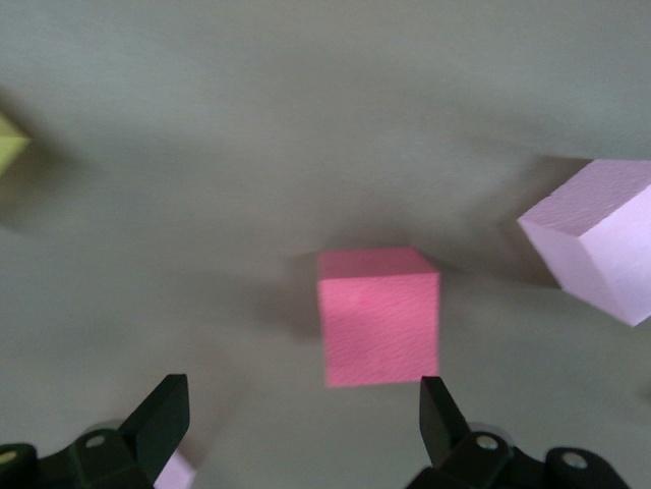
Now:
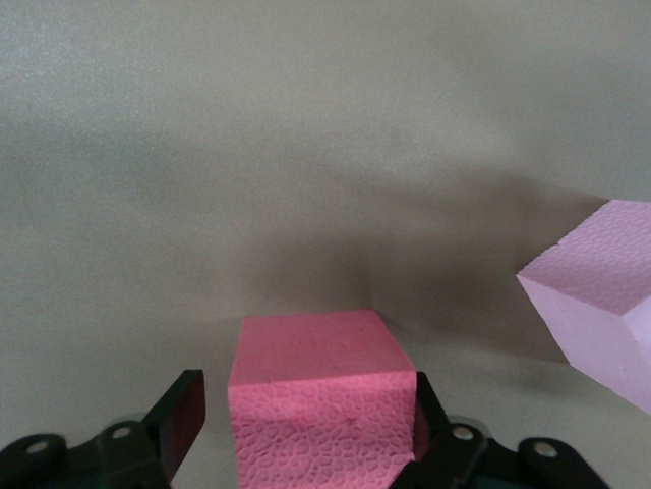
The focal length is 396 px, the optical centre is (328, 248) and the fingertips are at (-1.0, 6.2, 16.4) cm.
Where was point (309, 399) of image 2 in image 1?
[368, 290]
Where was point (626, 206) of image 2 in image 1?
[602, 163]
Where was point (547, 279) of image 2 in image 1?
[537, 220]
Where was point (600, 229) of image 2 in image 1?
[581, 182]
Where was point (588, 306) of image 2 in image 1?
[559, 234]
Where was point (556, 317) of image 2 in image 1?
[545, 249]
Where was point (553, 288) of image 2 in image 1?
[540, 226]
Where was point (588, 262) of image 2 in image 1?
[567, 205]
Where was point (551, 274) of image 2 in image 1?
[541, 216]
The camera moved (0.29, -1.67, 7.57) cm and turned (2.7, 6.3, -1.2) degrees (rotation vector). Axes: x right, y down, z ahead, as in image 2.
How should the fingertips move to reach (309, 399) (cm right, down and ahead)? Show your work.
In image 1: (368, 290)
Lens distortion: small
Without the rotation = (368, 290) rotated by (-2.7, -6.3, 1.2) degrees = (323, 309)
Parallax in y = 309 - 399 = -90 px
Pixels from centre = 309 - 248 = 61 px
Depth = (focal length * move down - pixels from centre * move ahead) / parallax = (396 * (-1.67) - 61 * 7.57) / (-90) = (-661.32 - 461.77) / (-90) = -1123.09 / (-90) = 12.5 cm
Right of the camera = (x - centre x) * depth / focal length = (309 - 328) * 12.5 / 396 = -0.6 cm
Down from the camera = (y - centre y) * depth / focal length = (399 - 248) * 12.5 / 396 = 4.8 cm
Offset = (right, down, depth) - fingertips = (-0.6, 4.8, 12.5) - (-1.0, 6.2, 16.4) = (0.4, -1.4, -3.9) cm
Between the fingers? no
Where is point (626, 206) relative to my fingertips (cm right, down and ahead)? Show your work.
In image 1: (602, 163)
Lens distortion: small
Without the rotation = (602, 163) rotated by (-2.7, -6.3, 1.2) degrees = (541, 192)
Parallax in x = 541 - 626 = -85 px
Pixels from centre = 541 - 328 = 213 px
Depth = (focal length * move right - pixels from centre * move ahead) / parallax = (396 * 0.29 - 213 * 7.57) / (-85) = (114.84 - 1612.41) / (-85) = -1497.57 / (-85) = 17.6 cm
Right of the camera ~ 13.4 cm
Down from the camera ~ -1.9 cm
Offset = (right, down, depth) - fingertips = (13.4, -1.9, 17.6) - (-1.0, 6.2, 16.4) = (14.4, -8.1, 1.2) cm
Between the fingers? no
